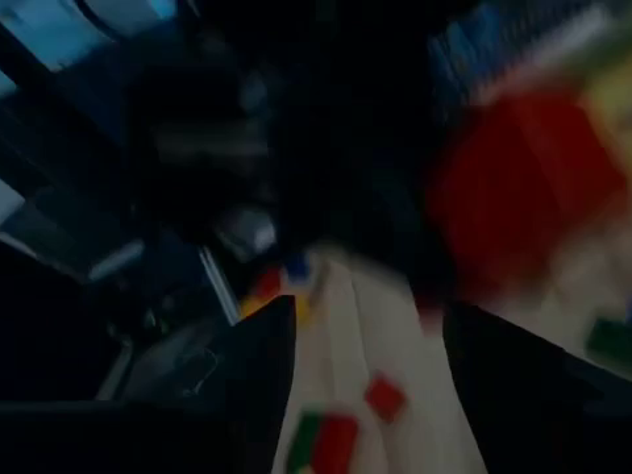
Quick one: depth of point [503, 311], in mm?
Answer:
about 427 mm
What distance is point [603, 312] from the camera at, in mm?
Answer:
about 362 mm
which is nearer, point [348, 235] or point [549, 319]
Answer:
point [348, 235]
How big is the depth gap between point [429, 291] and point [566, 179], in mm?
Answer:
about 32 mm
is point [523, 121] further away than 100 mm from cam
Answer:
no
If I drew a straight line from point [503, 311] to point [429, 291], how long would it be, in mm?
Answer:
about 357 mm
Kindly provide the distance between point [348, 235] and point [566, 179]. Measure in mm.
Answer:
about 71 mm
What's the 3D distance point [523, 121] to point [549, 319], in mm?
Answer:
about 363 mm
